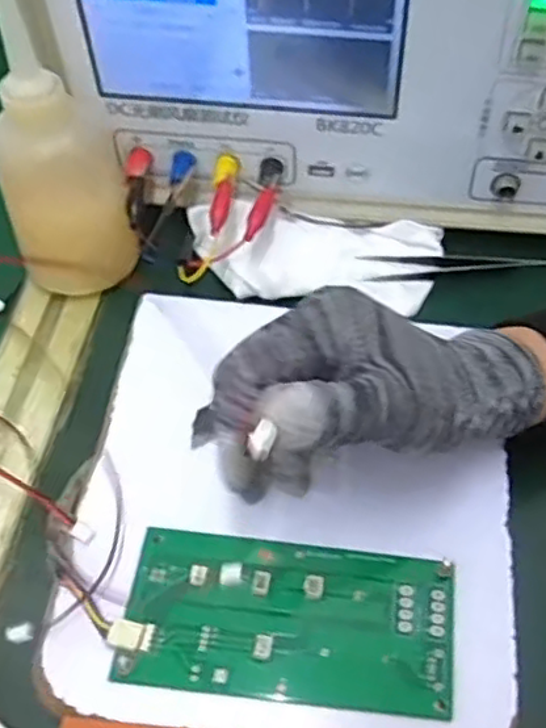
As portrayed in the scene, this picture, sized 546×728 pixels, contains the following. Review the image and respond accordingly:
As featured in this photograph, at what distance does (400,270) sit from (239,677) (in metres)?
0.238

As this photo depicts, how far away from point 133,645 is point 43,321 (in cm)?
19.5

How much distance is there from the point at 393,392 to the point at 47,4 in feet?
0.859

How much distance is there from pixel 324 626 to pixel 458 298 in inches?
8.26

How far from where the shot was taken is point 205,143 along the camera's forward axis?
443 millimetres

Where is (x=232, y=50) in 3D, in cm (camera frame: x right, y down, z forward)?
(-1.9, -15.7, 39.7)

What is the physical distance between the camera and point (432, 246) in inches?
17.67

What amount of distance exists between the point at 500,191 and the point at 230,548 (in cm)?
25.1

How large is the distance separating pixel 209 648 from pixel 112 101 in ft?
0.937

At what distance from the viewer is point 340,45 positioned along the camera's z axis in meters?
0.385

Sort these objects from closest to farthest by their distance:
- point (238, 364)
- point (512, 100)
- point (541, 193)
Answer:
point (238, 364), point (512, 100), point (541, 193)

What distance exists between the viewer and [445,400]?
0.954 feet

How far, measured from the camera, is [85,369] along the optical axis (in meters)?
0.421

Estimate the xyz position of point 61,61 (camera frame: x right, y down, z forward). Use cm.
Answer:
(-10.7, -15.4, 41.1)

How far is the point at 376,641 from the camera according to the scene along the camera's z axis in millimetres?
311

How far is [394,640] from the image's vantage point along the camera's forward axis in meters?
0.311

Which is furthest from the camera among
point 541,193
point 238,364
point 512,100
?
point 541,193

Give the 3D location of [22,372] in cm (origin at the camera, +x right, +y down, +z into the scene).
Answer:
(-12.8, 0.5, 41.5)

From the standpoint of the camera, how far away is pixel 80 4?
1.274 feet

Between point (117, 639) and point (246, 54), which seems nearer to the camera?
point (117, 639)

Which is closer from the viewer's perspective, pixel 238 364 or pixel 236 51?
pixel 238 364

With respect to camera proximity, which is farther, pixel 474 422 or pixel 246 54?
pixel 246 54

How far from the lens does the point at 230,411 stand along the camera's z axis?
29.6 centimetres
